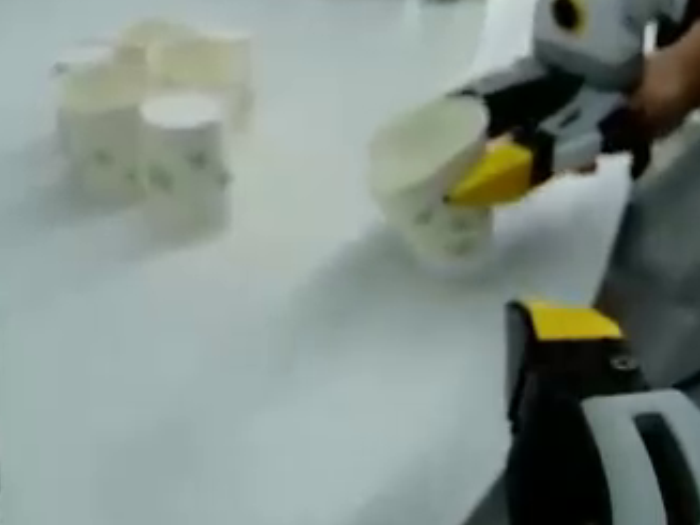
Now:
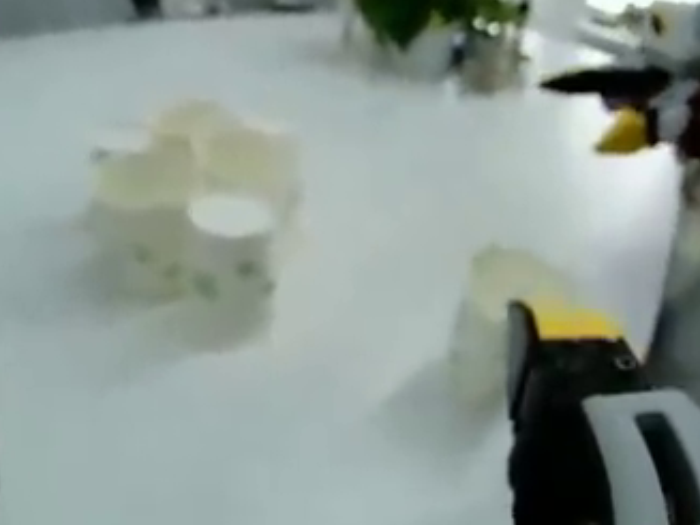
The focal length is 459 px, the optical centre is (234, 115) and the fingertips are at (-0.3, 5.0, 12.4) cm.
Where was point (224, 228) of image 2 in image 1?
[173, 121]
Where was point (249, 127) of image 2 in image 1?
[204, 36]
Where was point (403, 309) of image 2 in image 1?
[363, 196]
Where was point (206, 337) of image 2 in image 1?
[170, 231]
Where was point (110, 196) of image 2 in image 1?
[69, 104]
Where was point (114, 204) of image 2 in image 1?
[72, 110]
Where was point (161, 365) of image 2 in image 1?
[130, 263]
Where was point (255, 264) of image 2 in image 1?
[207, 155]
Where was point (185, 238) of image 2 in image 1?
[140, 137]
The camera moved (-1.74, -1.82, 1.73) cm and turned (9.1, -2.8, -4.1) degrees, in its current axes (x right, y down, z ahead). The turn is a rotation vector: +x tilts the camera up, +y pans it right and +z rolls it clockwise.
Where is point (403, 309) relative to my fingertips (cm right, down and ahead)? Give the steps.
Match in image 1: (363, 196)
Lens distortion: too large to triangulate
Estimated depth ≈ 29.1 cm
Right of the camera ≈ 12.1 cm
Down from the camera ≈ 13.9 cm
Offset = (right, down, depth) − fingertips = (12.1, 13.9, 29.1) − (-0.3, 5.0, 12.4) = (12.4, 8.9, 16.7) cm
Between the fingers? no
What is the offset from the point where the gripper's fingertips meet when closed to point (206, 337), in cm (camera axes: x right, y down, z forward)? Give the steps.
Match in image 1: (170, 231)
Lens distortion: too large to triangulate
Estimated depth ≈ 26.6 cm
Right of the camera ≈ -1.8 cm
Down from the camera ≈ 14.1 cm
Offset = (right, down, depth) − fingertips = (-1.8, 14.1, 26.6) − (-0.3, 5.0, 12.4) = (-1.5, 9.1, 14.2) cm
Between the fingers? no
